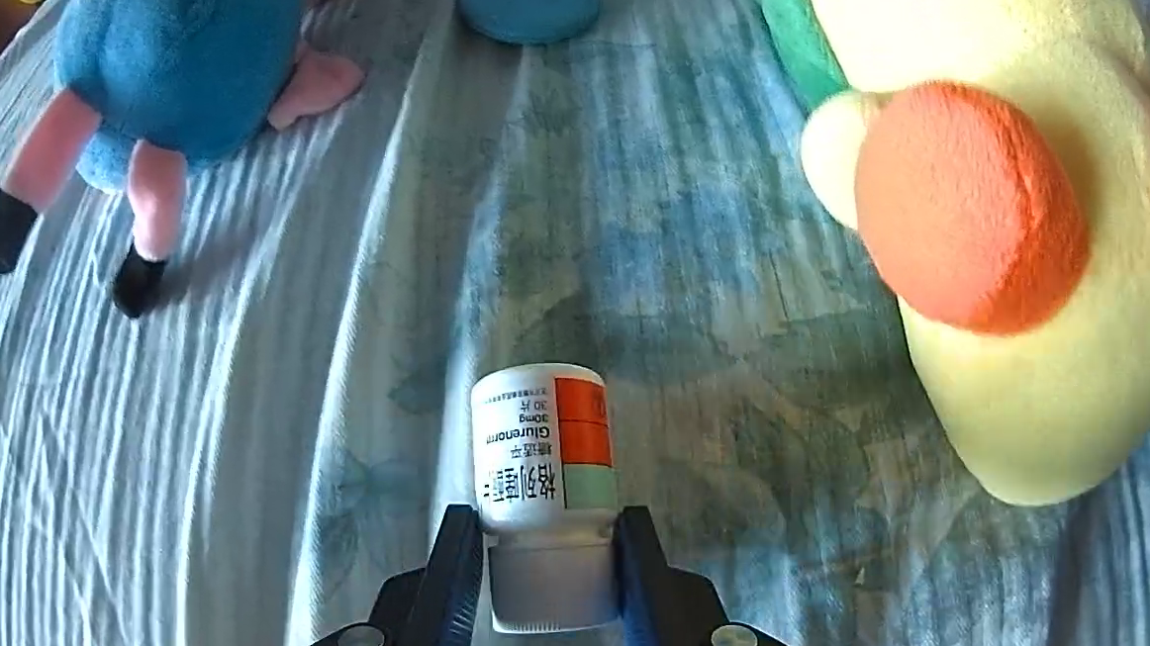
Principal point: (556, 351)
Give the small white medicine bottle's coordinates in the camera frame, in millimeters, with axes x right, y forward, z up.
[-1, 106, -19]
